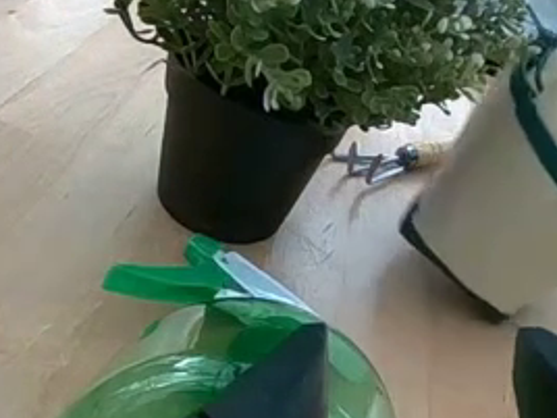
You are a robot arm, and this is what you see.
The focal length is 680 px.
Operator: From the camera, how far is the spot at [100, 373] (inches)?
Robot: 9.6 inches
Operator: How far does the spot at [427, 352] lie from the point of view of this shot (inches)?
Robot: 12.1 inches
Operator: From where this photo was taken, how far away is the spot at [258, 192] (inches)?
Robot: 12.0 inches
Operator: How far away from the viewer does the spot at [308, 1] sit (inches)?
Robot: 8.5 inches
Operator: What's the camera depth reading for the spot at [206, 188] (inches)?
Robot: 12.0 inches
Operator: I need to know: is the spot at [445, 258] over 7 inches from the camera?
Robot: yes
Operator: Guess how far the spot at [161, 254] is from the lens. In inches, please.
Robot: 12.0 inches
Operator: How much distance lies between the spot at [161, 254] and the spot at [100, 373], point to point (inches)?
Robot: 2.8 inches
